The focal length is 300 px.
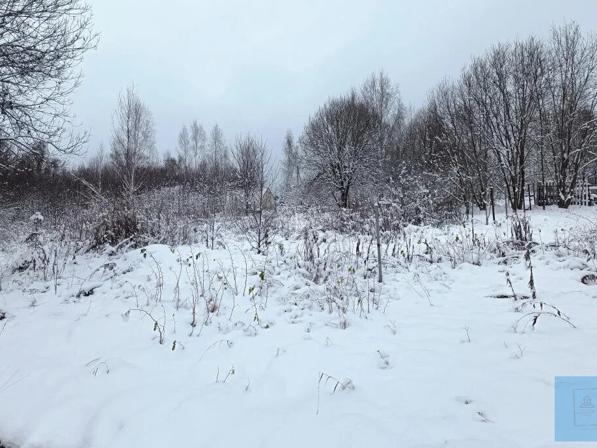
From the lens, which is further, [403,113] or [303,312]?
[403,113]

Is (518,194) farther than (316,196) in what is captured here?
No

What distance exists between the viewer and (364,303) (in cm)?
408

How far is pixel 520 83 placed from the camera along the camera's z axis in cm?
1502

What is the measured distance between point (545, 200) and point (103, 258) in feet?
66.5

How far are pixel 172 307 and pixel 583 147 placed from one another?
1907 centimetres

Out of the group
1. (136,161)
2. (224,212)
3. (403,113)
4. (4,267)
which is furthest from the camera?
(403,113)

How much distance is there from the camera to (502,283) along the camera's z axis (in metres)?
4.36

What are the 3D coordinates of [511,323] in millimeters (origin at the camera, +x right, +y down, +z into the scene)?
(2188, 1024, 3114)

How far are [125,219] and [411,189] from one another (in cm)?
1205

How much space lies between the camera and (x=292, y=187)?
75.7 ft

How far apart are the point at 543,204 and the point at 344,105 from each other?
40.1 feet

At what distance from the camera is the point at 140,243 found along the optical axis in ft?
23.5

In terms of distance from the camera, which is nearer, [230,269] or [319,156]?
[230,269]

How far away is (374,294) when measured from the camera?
402 cm

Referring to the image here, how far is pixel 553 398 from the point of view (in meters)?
1.97

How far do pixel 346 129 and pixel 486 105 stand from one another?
7.30m

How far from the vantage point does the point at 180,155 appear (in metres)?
39.6

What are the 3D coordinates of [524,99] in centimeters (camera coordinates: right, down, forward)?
(1118, -614, 1500)

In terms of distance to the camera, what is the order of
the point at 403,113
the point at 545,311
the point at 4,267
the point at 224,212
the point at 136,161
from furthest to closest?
the point at 403,113
the point at 136,161
the point at 224,212
the point at 4,267
the point at 545,311

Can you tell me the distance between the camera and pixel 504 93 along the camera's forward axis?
15.1 m

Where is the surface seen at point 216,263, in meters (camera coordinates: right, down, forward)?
(-1.55, 0.74, 5.56)

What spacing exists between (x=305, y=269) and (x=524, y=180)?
16.1m
